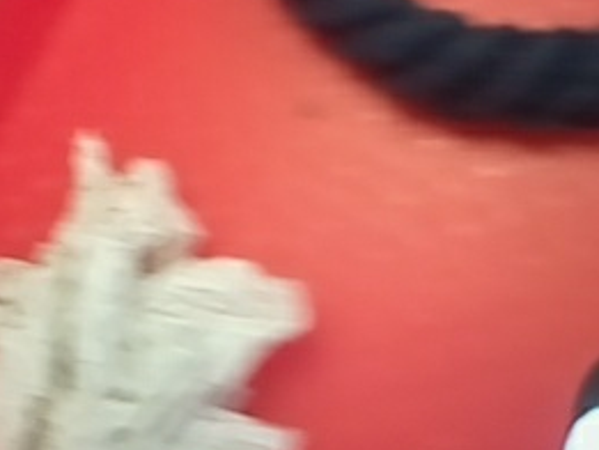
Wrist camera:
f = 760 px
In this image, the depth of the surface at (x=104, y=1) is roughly 15.5 centimetres.
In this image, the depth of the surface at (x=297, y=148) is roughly 14.4 centimetres.
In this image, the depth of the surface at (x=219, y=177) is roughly 14.6 centimetres.
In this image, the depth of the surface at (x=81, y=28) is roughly 15.5 centimetres.
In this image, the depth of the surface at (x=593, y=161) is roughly 13.3 centimetres.
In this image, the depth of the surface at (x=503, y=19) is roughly 13.9 centimetres.
